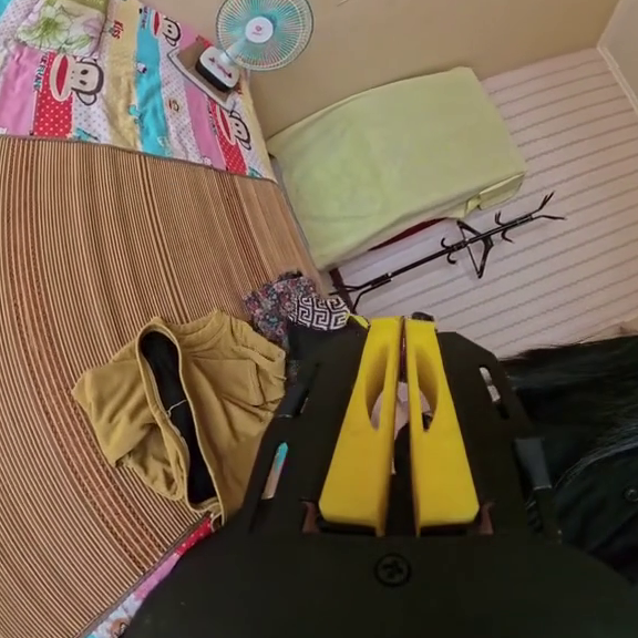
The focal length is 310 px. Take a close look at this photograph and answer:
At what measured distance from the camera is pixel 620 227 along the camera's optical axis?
5.603ft

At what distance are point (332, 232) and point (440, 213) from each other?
0.827 m

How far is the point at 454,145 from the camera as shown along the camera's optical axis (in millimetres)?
1881

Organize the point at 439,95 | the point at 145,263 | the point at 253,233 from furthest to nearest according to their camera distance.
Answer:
the point at 439,95
the point at 253,233
the point at 145,263

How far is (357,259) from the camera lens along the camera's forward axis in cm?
265.2

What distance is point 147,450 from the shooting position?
52.8 cm

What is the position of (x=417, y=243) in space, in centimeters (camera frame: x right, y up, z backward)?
(78.3, 63.3, -243.0)

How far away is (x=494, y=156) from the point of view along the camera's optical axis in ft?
6.030

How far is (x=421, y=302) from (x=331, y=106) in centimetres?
173.4

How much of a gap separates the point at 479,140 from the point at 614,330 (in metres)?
1.997

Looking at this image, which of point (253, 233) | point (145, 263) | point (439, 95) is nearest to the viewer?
point (145, 263)

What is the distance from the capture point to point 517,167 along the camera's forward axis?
1.819 meters

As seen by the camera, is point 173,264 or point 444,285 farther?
point 444,285

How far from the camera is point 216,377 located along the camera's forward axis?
2.447ft

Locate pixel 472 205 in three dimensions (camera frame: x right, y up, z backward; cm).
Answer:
(115.7, 91.5, -214.1)

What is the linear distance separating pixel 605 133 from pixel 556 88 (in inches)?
23.73

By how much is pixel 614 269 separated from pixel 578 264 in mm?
362

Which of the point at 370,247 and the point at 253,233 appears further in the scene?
the point at 370,247

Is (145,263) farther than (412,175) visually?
No

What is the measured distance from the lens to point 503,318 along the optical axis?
2324 mm

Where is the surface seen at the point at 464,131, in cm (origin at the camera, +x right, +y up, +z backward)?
(96.7, 138.9, -184.8)

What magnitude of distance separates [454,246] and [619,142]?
6.173 feet

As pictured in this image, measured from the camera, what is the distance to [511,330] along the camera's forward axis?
231.5 cm
